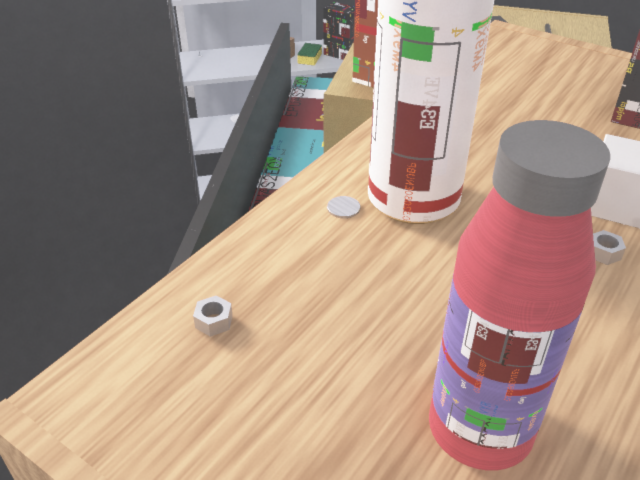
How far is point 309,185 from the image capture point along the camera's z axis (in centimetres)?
40.0

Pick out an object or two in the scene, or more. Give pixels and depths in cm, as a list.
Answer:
- nut [211,309]: 31.7 cm

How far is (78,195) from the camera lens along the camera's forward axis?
242.2 cm

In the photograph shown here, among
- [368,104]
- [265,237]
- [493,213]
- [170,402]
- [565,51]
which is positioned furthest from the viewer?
[368,104]

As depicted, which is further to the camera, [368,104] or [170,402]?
[368,104]

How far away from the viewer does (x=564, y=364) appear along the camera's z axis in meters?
0.296

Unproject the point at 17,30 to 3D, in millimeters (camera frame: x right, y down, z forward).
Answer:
(-1598, -1107, 3543)

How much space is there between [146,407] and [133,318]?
2.08 inches

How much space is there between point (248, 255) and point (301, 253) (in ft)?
0.091

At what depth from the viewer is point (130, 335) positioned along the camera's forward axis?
309 mm

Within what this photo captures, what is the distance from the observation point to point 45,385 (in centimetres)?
28.8

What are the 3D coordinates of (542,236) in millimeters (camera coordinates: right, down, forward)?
(63, -1, 190)

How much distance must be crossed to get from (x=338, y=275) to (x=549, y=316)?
15.0 centimetres

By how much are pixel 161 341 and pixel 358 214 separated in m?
0.133

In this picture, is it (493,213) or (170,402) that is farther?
(170,402)

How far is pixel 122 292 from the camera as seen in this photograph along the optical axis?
2.042 meters

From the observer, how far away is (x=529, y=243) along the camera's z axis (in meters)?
0.192

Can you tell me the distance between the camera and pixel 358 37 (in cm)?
68.7
